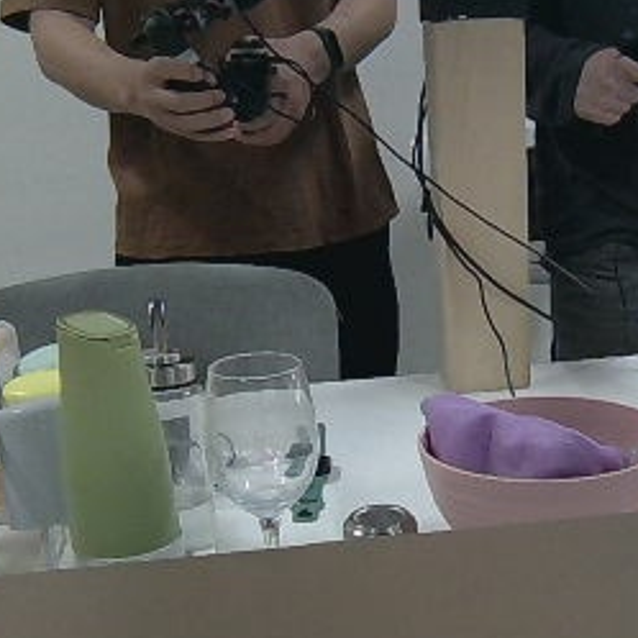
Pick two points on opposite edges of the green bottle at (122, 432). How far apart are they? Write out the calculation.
Real size: about 5.9 cm
Edges: (63, 440), (160, 428)
Size in the image = sqrt((160 - 63)^2 + (440 - 428)^2) = 98 px
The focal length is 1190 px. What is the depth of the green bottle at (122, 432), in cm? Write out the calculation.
Depth = focal length * real size / size in the image = 1190 * 5.9 / 98 = 71.6 cm
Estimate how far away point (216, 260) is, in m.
1.629
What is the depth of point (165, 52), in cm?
148.8
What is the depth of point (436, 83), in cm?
123.1
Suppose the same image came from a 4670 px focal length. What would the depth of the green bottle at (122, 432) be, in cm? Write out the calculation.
Depth = focal length * real size / size in the image = 4670 * 5.9 / 98 = 281.2 cm
